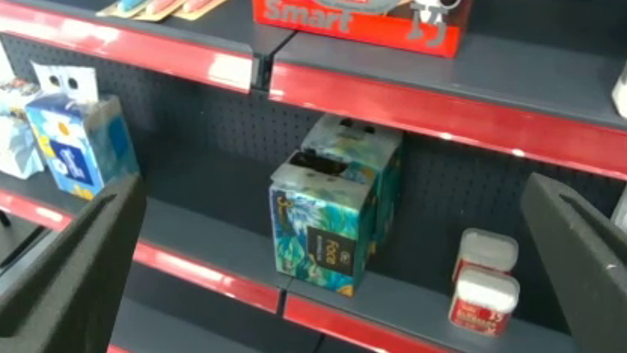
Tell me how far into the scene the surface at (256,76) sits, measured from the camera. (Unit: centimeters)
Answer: That's 52.4 cm.
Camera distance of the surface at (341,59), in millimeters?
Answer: That's 514 mm.
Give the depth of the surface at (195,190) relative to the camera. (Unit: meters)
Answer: About 0.903 m.
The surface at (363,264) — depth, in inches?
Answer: I'd estimate 29.4 in.
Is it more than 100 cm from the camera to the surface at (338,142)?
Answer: No
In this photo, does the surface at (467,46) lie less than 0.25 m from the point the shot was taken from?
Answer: No
